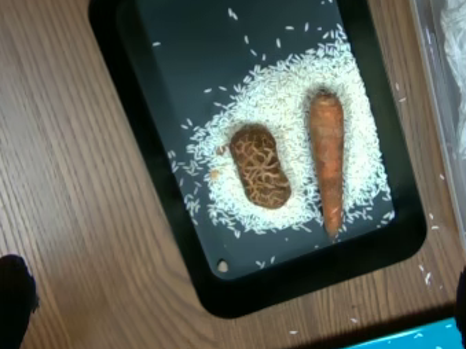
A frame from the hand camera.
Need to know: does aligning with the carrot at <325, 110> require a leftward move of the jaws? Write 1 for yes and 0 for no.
0
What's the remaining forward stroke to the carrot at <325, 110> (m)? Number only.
0.234
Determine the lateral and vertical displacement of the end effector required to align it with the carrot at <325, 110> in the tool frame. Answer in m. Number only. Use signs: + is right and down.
0.059, 0.066
